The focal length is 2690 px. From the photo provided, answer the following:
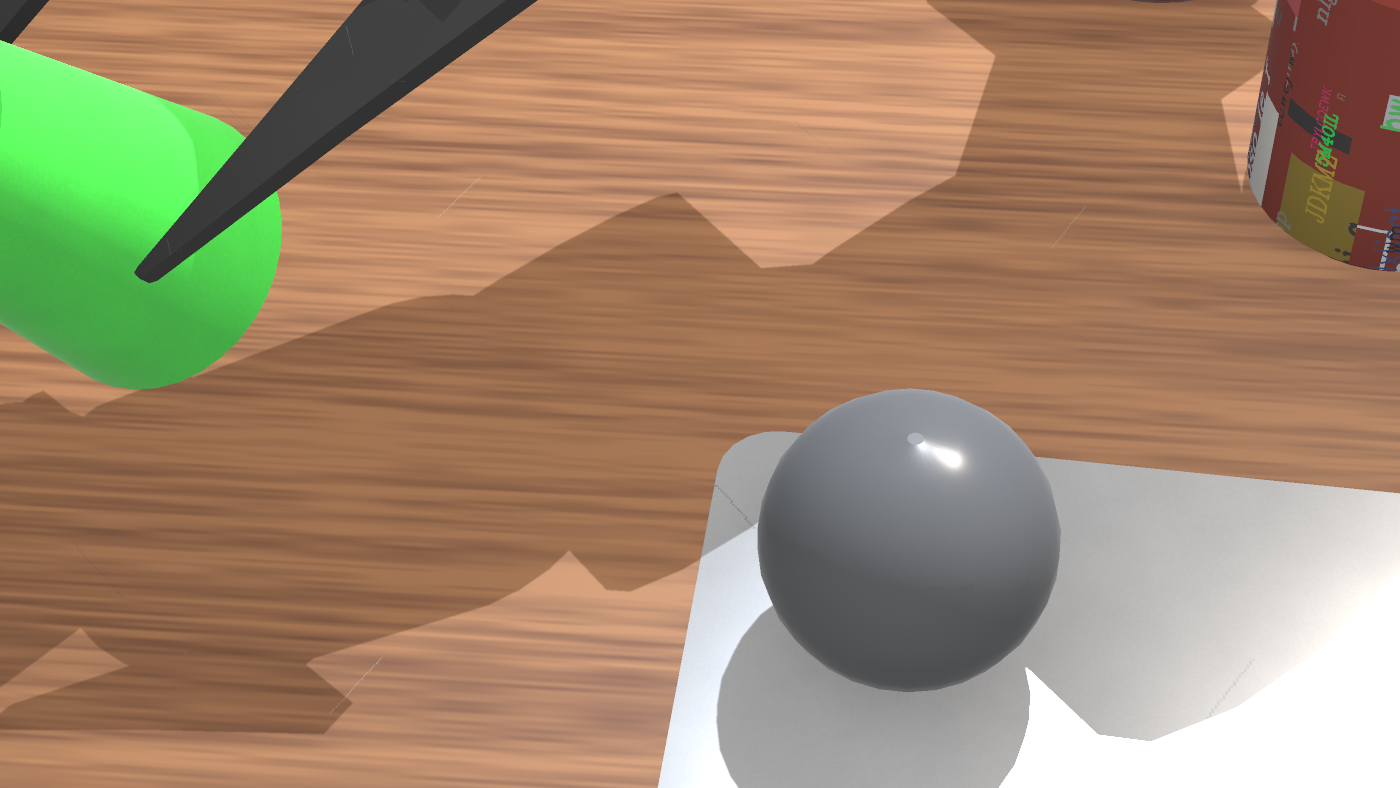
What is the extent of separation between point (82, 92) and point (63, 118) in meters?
0.014

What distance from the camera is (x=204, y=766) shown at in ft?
1.955

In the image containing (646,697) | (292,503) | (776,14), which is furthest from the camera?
(776,14)

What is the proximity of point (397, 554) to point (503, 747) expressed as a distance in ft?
0.204

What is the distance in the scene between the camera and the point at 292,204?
2.359ft

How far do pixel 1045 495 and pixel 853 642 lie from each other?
0.173 feet

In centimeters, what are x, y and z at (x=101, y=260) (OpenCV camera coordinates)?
(-12.7, -2.8, 57.2)

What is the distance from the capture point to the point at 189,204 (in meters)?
0.590

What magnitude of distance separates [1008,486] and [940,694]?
6.1cm

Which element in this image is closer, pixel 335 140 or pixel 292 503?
pixel 335 140

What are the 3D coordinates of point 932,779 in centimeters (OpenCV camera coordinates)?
(5.1, 8.5, 59.1)

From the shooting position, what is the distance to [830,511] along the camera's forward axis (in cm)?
56.7

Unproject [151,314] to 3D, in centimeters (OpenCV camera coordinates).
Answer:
(-12.1, -1.8, 59.4)

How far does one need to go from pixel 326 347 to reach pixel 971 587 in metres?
0.200

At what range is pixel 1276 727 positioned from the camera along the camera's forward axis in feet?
1.966

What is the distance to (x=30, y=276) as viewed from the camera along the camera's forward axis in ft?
1.850

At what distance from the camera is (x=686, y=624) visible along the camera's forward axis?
24.46 inches

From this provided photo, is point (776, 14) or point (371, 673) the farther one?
point (776, 14)

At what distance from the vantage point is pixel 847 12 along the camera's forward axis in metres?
0.771

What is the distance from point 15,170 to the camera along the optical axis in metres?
0.542

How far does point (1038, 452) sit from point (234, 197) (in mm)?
209

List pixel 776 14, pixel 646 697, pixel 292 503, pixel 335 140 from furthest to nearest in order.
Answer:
pixel 776 14 → pixel 292 503 → pixel 646 697 → pixel 335 140
